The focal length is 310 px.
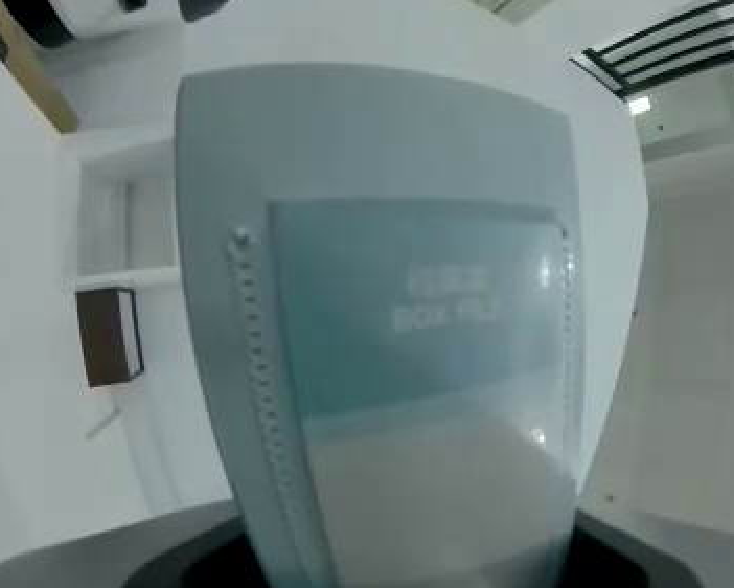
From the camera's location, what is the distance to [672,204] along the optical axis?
2.220 metres

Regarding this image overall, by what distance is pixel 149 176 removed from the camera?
67.0 centimetres

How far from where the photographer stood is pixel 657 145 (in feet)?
7.342

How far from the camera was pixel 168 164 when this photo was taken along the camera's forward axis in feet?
2.126

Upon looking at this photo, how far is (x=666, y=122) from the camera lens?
216.3cm

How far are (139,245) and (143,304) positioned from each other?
0.432ft

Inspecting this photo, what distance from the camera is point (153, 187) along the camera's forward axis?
2.218 ft

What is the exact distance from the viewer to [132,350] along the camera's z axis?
1.986ft

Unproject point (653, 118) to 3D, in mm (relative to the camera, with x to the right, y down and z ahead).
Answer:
(2769, -1923, 2270)

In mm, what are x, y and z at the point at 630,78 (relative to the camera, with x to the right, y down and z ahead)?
(1676, -1543, 1514)

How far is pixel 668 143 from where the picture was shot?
7.043ft

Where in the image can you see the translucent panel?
(413, 440)
